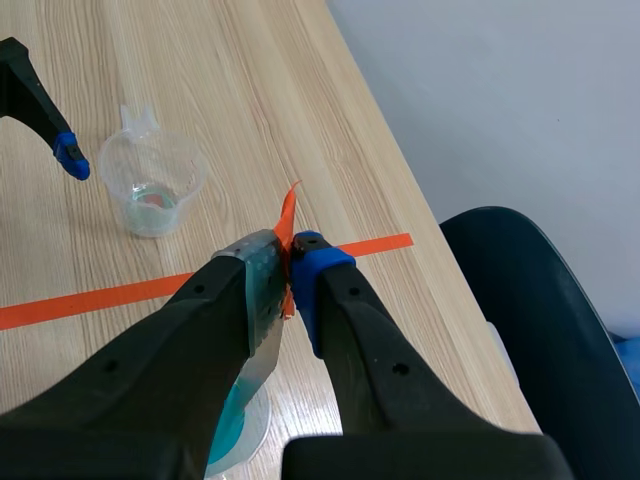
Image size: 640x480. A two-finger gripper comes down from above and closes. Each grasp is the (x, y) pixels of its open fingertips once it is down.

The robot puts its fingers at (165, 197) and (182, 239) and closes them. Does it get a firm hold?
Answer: Yes

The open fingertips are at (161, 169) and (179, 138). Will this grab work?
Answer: Yes

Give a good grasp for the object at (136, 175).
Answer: [[79, 203], [144, 196]]

